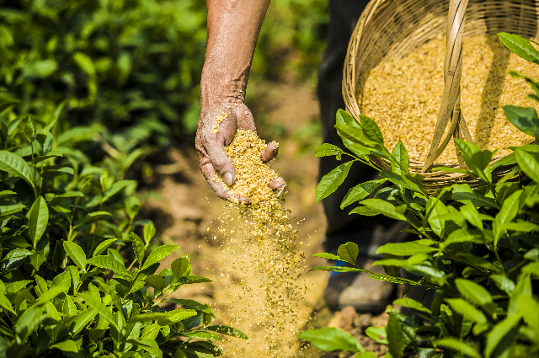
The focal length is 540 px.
Query: Please work out how wide the shoe @ column 359, row 289 is. Roughly is fine.
Result: 10cm
